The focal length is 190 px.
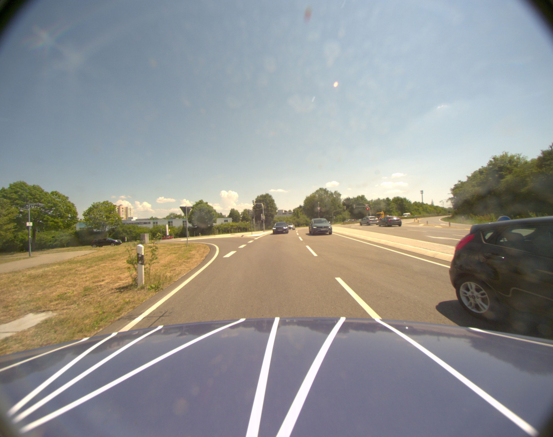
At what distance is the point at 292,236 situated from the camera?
62.8 feet

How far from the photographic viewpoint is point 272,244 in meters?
13.4

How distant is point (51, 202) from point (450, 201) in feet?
296

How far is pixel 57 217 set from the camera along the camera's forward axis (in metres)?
40.1

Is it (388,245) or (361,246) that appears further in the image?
(361,246)

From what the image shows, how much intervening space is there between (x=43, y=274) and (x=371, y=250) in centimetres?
1372

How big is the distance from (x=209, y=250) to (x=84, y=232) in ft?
209

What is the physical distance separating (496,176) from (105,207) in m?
86.4

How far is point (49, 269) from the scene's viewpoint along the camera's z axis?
27.2ft

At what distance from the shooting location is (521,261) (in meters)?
2.82

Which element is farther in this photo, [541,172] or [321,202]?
[321,202]

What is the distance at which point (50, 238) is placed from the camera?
5060 cm

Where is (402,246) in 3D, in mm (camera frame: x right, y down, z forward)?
(6015, 1258, 9325)

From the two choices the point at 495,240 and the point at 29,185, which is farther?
the point at 29,185

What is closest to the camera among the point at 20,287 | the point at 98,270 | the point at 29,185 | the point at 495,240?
the point at 495,240

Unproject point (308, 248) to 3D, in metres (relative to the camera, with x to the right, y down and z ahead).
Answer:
(1.66, 1.54, 10.60)

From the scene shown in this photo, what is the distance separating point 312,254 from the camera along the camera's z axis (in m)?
8.84

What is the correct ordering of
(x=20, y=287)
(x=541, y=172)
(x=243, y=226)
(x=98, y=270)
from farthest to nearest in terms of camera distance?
(x=243, y=226), (x=541, y=172), (x=98, y=270), (x=20, y=287)

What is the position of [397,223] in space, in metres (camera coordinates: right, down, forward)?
(15.80, 0.34, 25.64)

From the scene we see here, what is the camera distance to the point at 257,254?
9.33 meters

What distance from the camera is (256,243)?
14.3 m

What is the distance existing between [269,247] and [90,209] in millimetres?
64718

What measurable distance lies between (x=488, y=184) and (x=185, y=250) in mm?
48807
